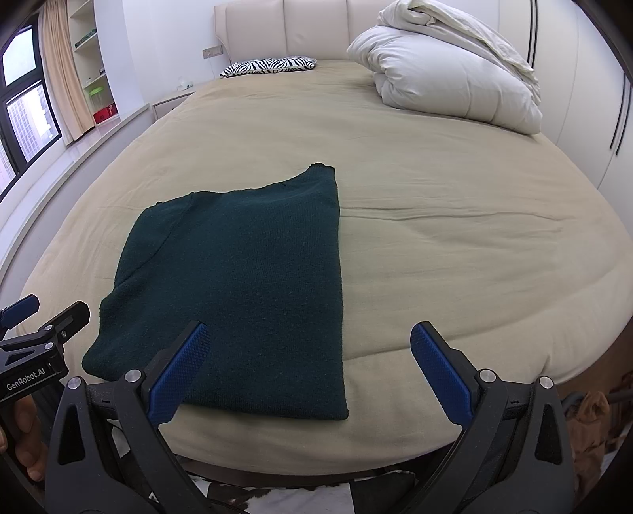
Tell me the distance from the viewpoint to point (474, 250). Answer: 215 millimetres
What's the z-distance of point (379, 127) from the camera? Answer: 436 millimetres
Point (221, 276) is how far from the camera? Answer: 181 millimetres
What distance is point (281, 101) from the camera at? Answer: 610 millimetres
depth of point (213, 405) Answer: 130 millimetres
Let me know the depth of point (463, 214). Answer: 251 millimetres
